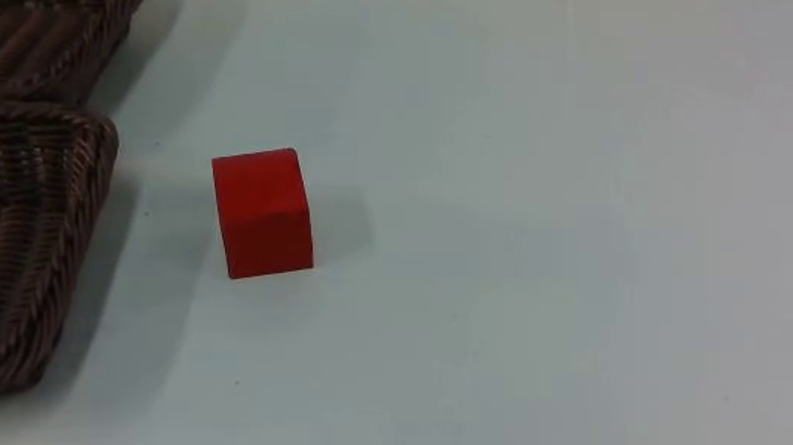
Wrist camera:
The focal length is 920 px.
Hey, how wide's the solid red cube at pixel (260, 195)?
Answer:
4.6 cm.
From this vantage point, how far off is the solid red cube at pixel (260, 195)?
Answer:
48.5 cm.
